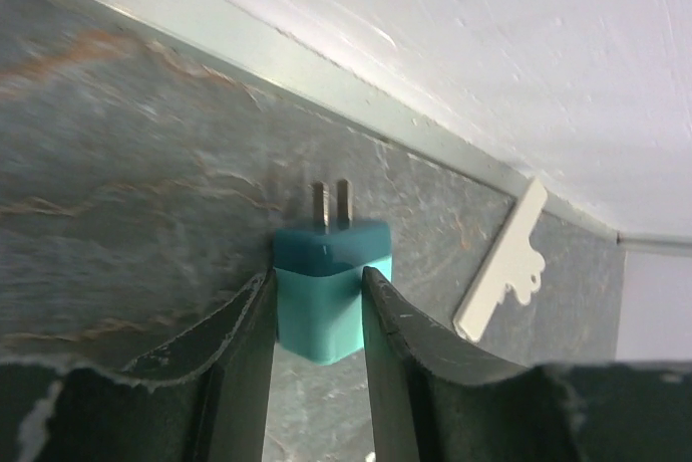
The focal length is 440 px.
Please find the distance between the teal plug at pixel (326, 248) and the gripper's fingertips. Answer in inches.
0.6in
